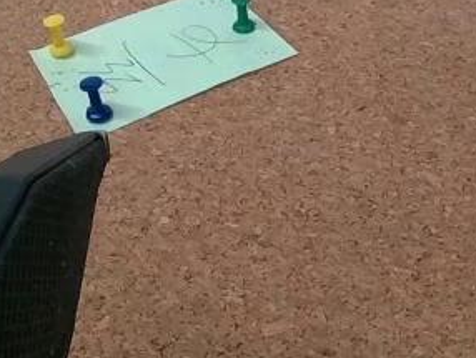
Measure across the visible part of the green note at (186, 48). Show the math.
Actual span: about 7.4 cm
Endpoints: (53, 98), (262, 21)
Apparent span = sqrt((262 - 53)^2 + (98 - 21)^2) = 223 px
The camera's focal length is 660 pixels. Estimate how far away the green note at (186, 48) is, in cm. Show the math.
Distance from the camera = focal length * actual span / apparent span = 660 * 7.4 / 223 = 21.9 cm
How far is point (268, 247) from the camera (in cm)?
15.7
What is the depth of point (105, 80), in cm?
20.5
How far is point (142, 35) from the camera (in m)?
0.222
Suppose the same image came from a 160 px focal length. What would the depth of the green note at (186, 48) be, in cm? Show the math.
Distance from the camera = focal length * actual span / apparent span = 160 * 7.4 / 223 = 5.3 cm
